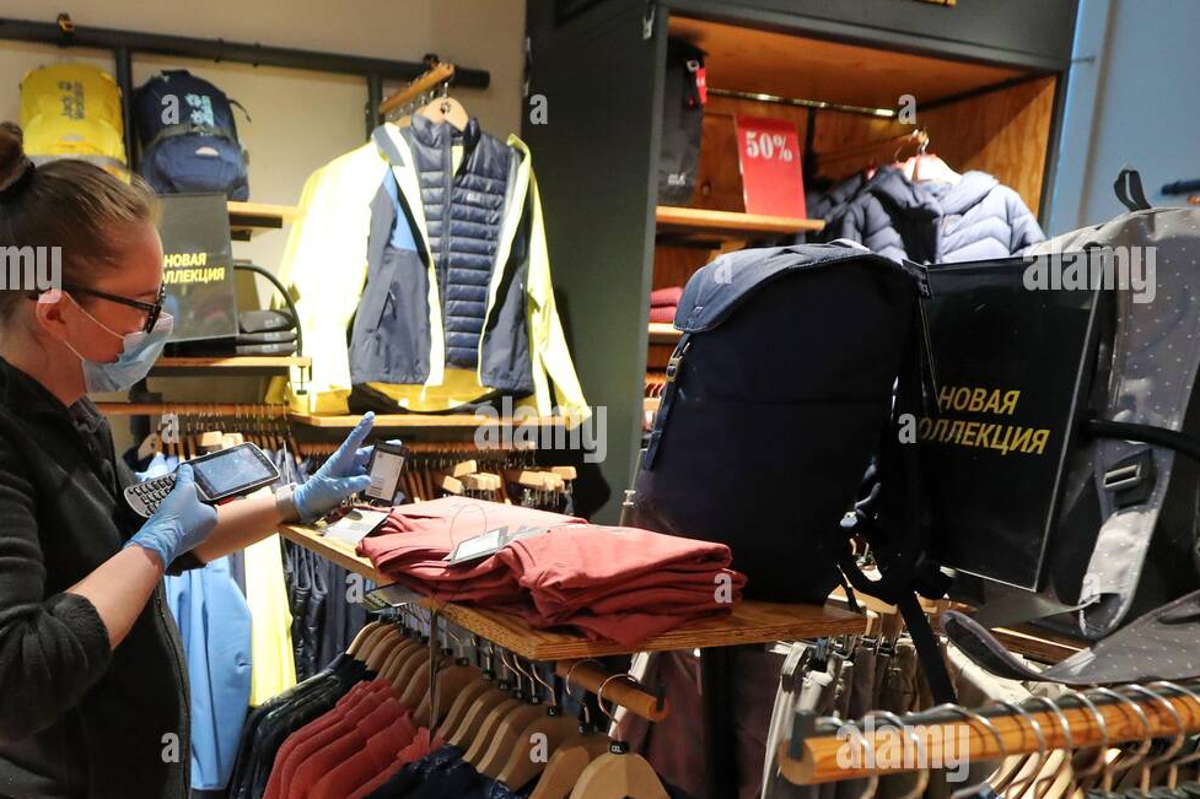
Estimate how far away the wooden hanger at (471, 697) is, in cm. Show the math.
Opposite edges: (476, 667), (443, 741)
Real size ~ 12.2 cm
Apparent size = sqrt((476 - 443)**2 + (741 - 667)**2) = 81 px
Focal length ~ 950 px
Depth = focal length * real size / apparent size = 950 * 12.2 / 81 = 143.1 cm
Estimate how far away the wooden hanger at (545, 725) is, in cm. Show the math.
Opposite edges: (577, 689), (511, 790)
Real size ~ 16.3 cm
Apparent size = sqrt((577 - 511)**2 + (790 - 689)**2) = 121 px
Depth = focal length * real size / apparent size = 950 * 16.3 / 121 = 128.0 cm
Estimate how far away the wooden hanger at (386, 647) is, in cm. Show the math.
Opposite edges: (382, 623), (382, 676)
Real size ~ 9.4 cm
Apparent size = 676 - 623 = 53 px
Depth = focal length * real size / apparent size = 950 * 9.4 / 53 = 168.5 cm
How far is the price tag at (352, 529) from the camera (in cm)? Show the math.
Opposite edges: (323, 535), (389, 510)
Real size ~ 11.7 cm
Apparent size = sqrt((389 - 323)**2 + (535 - 510)**2) = 71 px
Depth = focal length * real size / apparent size = 950 * 11.7 / 71 = 156.5 cm
